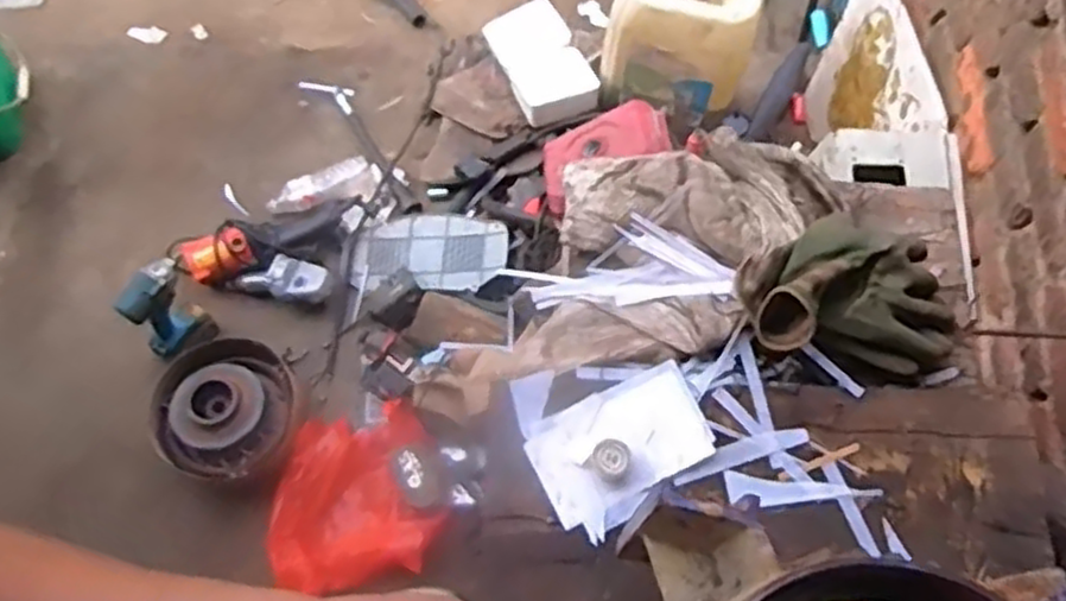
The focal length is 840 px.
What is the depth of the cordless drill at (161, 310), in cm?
156.6
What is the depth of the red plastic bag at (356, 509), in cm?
149.6
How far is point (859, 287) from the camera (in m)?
0.699
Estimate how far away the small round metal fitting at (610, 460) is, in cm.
72.0
